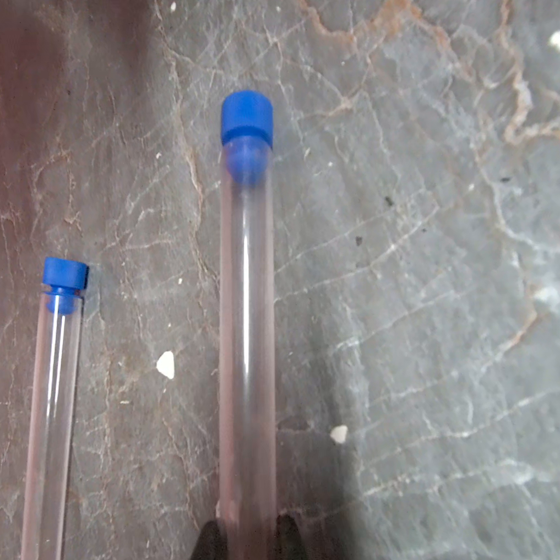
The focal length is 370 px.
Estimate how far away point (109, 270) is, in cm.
14.9
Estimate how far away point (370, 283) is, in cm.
9.7
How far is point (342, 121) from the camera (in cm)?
10.4
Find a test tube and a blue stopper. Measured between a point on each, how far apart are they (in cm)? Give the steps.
Test tube: pixel (246, 273), depth ≈ 10.0 cm
Blue stopper: pixel (246, 106), depth ≈ 10.5 cm
Offset in the image plane ≈ 4.5 cm
Depth offset = 10.5 - 10.0 = 0.5 cm
Straight-line distance = √(offset in the image plane² + depth offset²) = √(4.5² + 0.5²) = 4.5 cm
